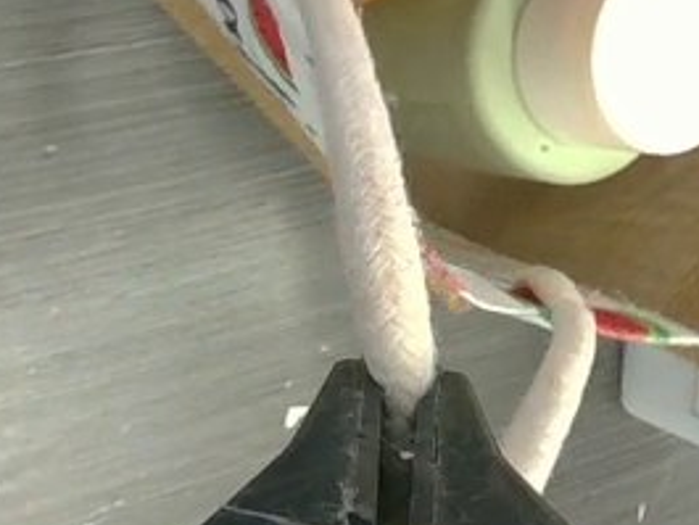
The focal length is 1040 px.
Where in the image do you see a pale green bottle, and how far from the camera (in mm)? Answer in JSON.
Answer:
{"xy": [578, 59], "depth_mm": 234}

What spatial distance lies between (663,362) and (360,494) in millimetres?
347

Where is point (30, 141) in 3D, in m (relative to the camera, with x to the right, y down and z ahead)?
(-0.101, -0.038, 0.334)

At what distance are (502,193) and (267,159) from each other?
0.274 ft

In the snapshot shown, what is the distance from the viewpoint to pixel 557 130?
0.256 meters

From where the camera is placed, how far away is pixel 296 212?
1.231ft

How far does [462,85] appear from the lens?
10.29 inches

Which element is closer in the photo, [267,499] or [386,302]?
[267,499]

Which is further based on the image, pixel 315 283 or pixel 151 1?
pixel 315 283

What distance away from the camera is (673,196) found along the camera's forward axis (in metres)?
0.313

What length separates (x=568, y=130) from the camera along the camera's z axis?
25.2 centimetres

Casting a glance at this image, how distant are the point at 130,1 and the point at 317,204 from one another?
0.095 m

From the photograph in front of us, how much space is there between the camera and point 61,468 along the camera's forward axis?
356mm

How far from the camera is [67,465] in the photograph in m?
0.356

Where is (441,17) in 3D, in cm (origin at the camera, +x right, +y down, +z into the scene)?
(2.4, -6.3, 26.7)

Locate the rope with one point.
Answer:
(394, 402)

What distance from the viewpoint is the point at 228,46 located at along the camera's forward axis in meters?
0.323

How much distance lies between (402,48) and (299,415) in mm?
159

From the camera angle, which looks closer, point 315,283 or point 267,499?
point 267,499
